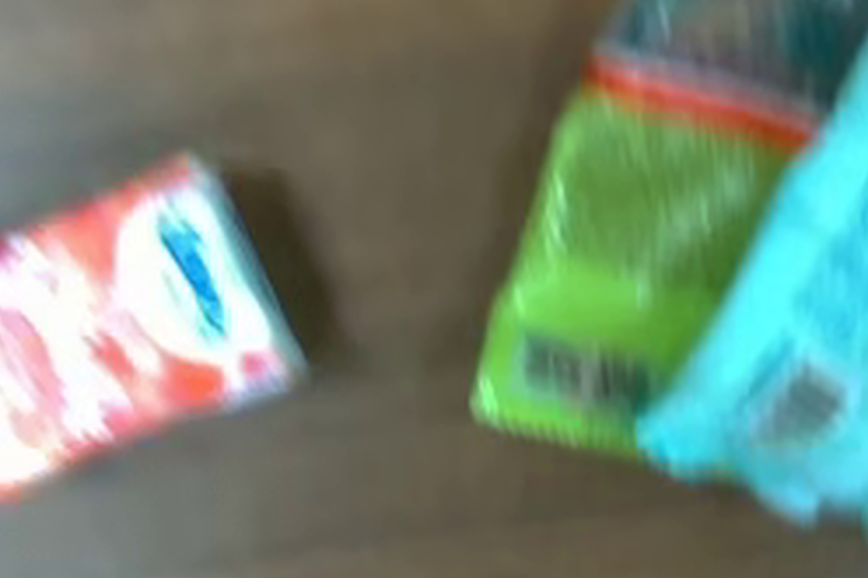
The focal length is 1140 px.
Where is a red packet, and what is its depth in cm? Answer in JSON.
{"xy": [92, 327], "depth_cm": 24.0}
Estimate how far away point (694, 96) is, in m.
0.263
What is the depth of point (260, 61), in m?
0.270
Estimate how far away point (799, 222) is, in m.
0.258
